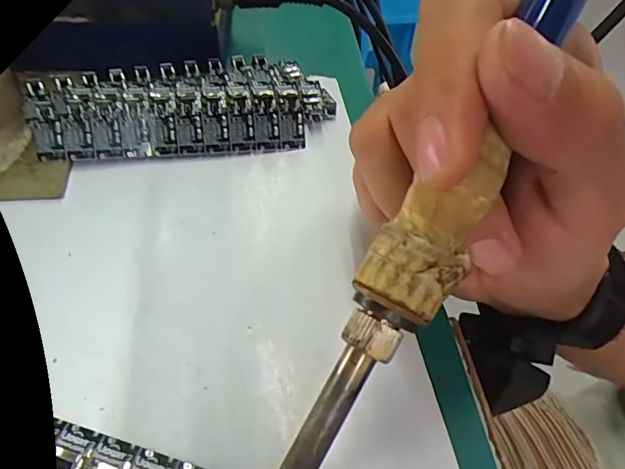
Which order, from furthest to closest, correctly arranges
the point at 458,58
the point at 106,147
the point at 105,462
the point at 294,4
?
the point at 294,4, the point at 106,147, the point at 105,462, the point at 458,58

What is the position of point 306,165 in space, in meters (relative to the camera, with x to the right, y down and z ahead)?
(-0.003, -0.031, 0.224)

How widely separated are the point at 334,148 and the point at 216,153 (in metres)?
0.053

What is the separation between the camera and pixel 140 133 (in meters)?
0.210

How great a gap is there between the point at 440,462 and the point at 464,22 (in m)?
0.113

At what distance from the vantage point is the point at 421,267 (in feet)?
0.366

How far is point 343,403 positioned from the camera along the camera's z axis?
4.62 inches

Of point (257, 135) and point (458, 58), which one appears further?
point (257, 135)

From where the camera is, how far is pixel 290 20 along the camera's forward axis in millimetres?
262

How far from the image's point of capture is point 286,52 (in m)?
0.283

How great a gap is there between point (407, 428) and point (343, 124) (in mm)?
148

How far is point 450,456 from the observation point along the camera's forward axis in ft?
0.456

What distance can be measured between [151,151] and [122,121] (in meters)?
0.016

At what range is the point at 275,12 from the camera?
10.05 inches

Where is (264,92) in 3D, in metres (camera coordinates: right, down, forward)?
(-0.022, -0.065, 0.230)

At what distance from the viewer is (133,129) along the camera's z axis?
21.0 centimetres

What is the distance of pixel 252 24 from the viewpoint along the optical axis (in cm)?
26.4

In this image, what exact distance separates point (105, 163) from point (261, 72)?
3.25 inches

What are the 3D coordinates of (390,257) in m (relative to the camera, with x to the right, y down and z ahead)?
(0.017, 0.005, 0.114)

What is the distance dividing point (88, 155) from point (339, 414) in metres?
0.152

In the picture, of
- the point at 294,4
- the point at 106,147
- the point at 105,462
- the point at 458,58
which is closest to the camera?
the point at 458,58

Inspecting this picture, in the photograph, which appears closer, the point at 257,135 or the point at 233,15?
the point at 257,135

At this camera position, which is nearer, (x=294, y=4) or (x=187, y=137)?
(x=187, y=137)
